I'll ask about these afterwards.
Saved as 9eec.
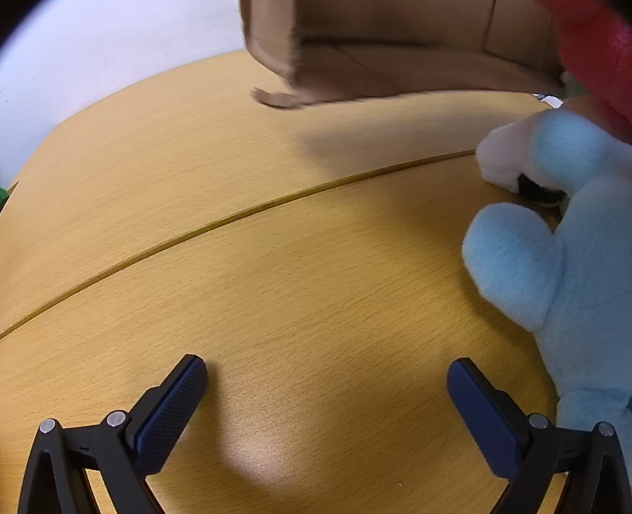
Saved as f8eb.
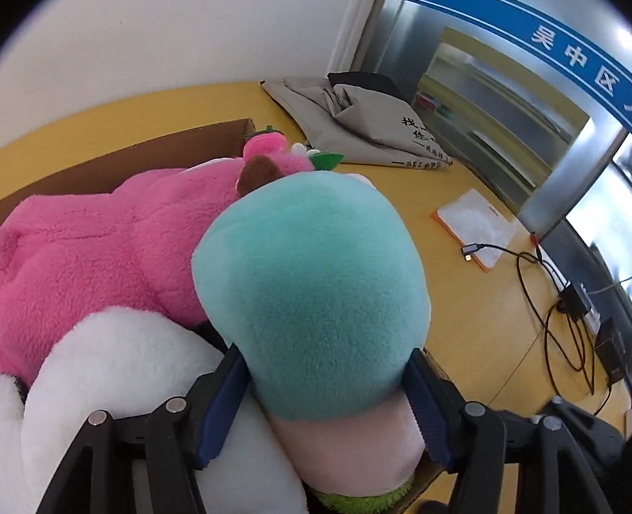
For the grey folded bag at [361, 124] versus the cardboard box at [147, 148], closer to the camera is the cardboard box.
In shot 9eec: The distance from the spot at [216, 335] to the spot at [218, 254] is 2.1 inches.
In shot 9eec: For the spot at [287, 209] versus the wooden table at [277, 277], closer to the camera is the wooden table at [277, 277].
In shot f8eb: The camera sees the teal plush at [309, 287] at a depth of 3.5 inches.
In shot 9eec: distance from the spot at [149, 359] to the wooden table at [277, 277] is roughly 3.6 inches
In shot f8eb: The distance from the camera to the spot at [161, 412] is 2.5 inches.
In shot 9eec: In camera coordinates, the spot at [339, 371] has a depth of 5.5 inches.
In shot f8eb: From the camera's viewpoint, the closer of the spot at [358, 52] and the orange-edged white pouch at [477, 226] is the orange-edged white pouch at [477, 226].
